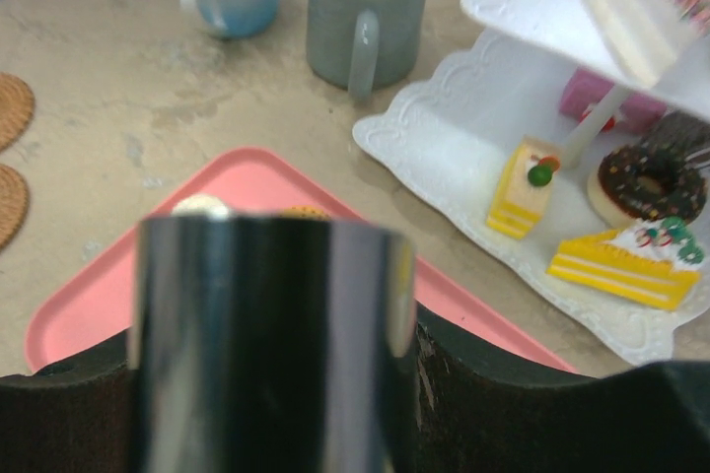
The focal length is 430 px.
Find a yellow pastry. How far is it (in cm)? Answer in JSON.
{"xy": [638, 261], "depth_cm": 24.9}
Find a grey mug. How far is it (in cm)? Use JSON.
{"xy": [363, 32], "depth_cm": 30.1}
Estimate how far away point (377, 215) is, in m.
0.317
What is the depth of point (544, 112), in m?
0.353
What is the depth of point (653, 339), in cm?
24.9
